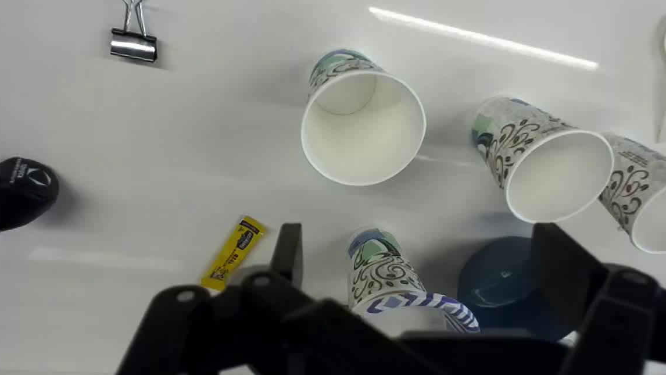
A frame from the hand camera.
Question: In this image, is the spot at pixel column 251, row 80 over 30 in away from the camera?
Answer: No

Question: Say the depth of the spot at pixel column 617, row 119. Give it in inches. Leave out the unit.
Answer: 17.5

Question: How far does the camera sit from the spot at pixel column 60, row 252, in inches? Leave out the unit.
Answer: 18.2

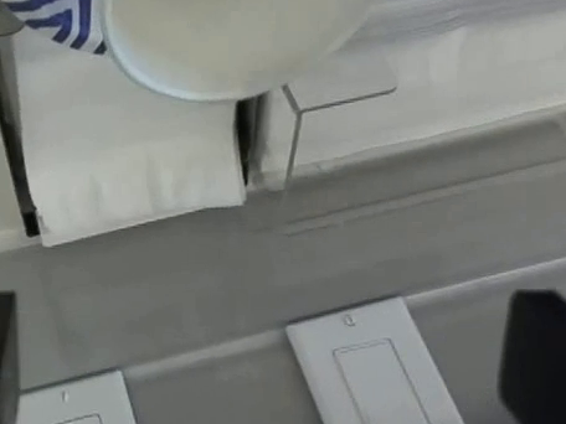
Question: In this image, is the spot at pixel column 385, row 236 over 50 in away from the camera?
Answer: No

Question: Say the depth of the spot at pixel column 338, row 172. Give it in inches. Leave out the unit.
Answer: 24.3

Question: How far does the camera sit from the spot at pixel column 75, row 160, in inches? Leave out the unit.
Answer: 19.3

